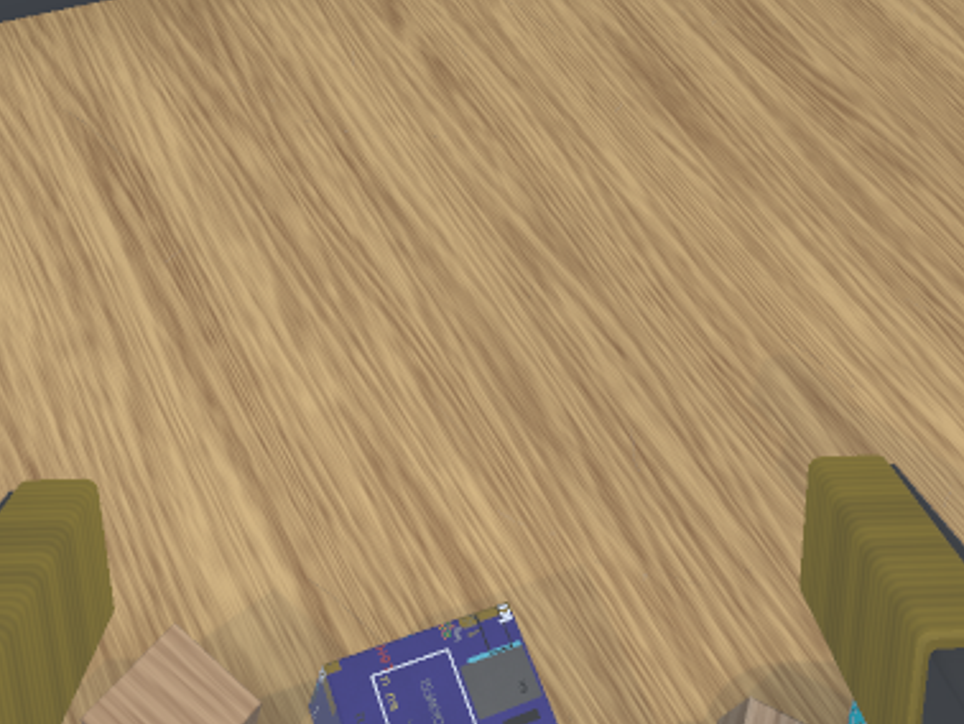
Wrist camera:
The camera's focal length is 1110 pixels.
> Which is the closer one to the gripper tips, point x=401, y=368 or point x=580, y=256?
Nearer: point x=401, y=368
